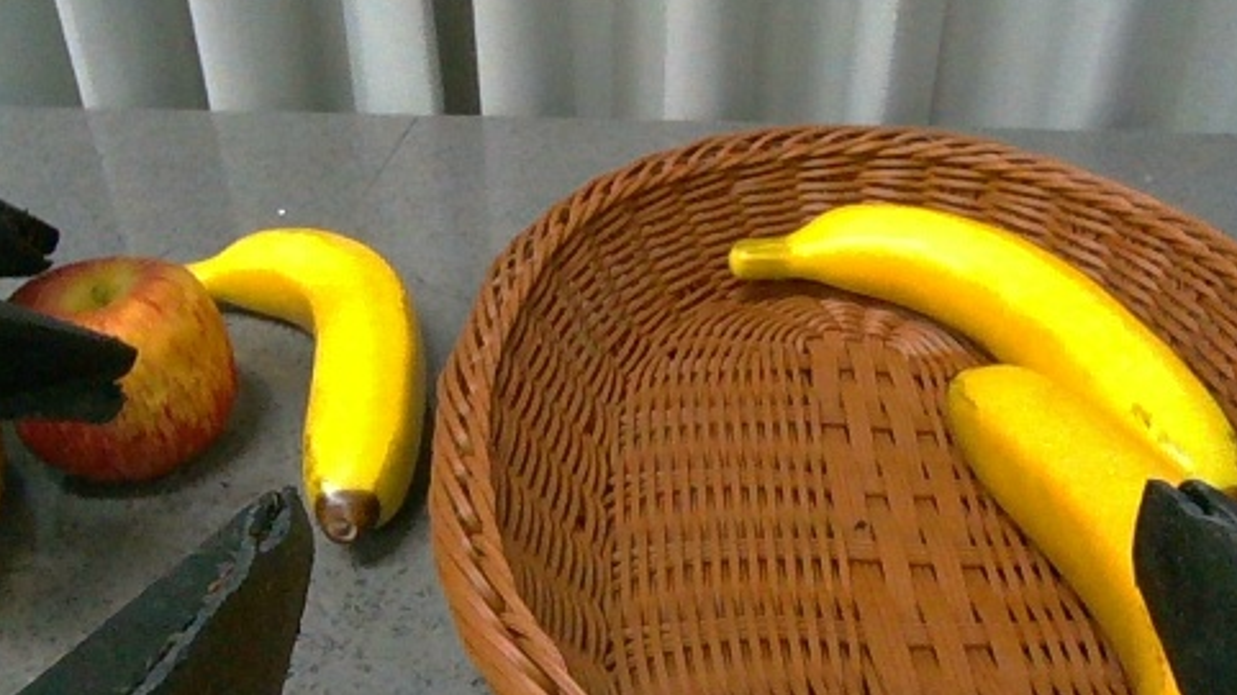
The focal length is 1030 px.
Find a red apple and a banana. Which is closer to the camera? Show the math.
Red apple: pixel (142, 301), depth ≈ 32.7 cm
Banana: pixel (327, 283), depth ≈ 38.3 cm
Compare the depths: 32.7 < 38.3
Closer: red apple
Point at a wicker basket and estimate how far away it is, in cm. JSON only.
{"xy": [748, 603], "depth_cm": 27.9}
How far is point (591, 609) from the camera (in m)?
0.273
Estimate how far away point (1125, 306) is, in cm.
36.9
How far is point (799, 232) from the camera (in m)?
0.406
